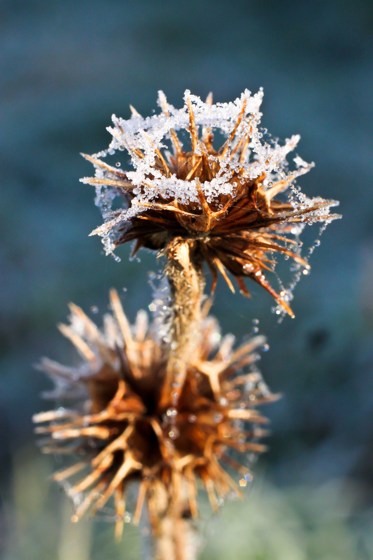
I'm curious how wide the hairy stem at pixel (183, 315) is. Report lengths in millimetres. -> 3 millimetres
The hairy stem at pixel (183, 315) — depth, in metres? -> 0.068 metres
